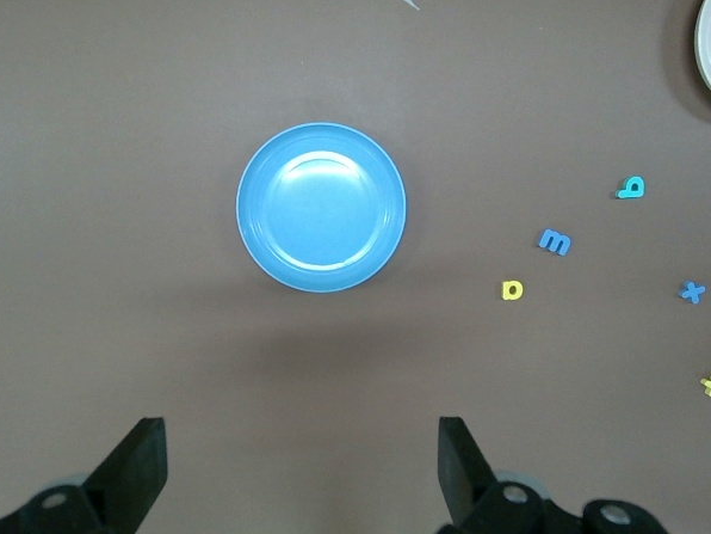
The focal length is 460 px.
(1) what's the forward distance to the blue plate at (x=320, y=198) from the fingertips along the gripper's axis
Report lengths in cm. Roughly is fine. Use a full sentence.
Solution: The forward offset of the blue plate at (x=320, y=198) from the gripper's fingertips along the gripper's axis is 40 centimetres.
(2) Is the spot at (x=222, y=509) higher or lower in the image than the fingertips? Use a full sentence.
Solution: The spot at (x=222, y=509) is lower in the image.
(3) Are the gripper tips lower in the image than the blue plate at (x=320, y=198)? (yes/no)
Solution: Yes.
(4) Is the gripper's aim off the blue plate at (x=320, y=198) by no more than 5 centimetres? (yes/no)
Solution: No.
